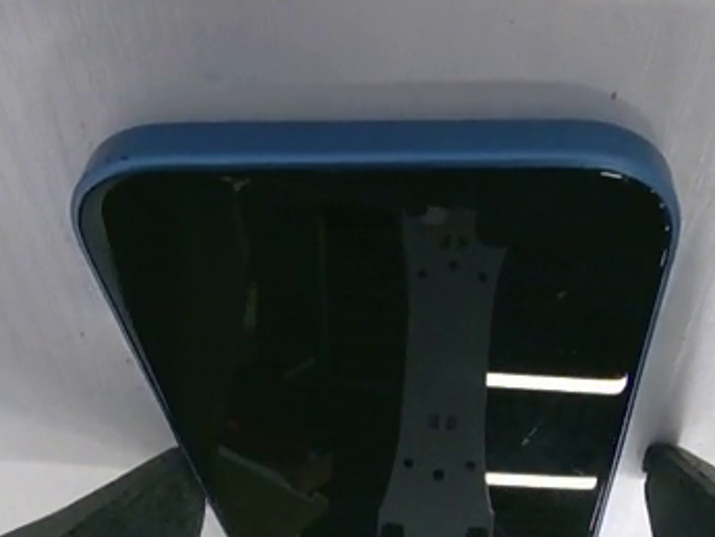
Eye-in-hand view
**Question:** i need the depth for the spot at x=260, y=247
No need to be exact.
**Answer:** 0.10 m

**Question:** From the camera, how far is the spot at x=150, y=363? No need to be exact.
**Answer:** 0.11 m

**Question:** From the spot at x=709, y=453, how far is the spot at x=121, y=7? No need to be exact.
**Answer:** 0.11 m

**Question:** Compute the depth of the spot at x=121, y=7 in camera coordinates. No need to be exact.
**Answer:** 0.09 m

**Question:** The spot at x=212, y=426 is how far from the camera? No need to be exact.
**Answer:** 0.12 m

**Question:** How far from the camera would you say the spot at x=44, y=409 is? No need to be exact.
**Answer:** 0.14 m

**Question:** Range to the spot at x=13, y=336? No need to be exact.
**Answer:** 0.13 m

